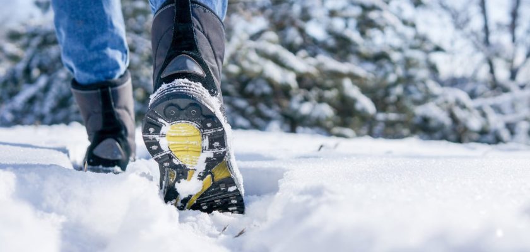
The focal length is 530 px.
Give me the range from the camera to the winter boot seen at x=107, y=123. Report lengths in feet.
About 4.0 ft

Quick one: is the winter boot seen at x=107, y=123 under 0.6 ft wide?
Yes

